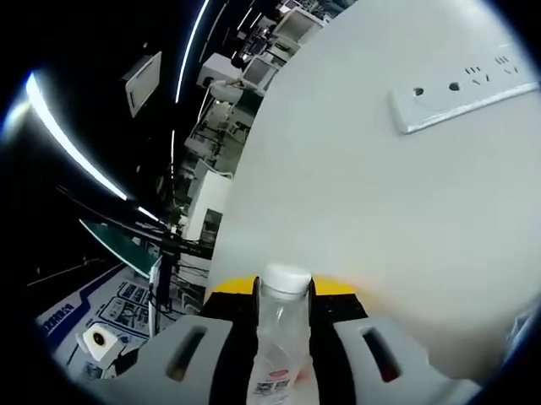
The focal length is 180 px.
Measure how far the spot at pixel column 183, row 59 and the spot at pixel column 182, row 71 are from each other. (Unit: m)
roughly 0.38 metres
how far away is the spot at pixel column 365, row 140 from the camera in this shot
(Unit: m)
It's about 0.13 metres away.
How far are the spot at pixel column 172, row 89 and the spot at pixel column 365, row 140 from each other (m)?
It comes to 5.16 metres.
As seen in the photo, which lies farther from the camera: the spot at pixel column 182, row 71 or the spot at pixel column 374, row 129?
I'd go with the spot at pixel column 182, row 71.
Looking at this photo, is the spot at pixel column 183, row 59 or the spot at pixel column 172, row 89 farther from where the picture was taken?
Looks like the spot at pixel column 172, row 89.
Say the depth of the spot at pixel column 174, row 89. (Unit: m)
The camera is 3.55 metres from the spot at pixel column 174, row 89.
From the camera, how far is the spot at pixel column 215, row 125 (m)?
It's 4.57 metres away.
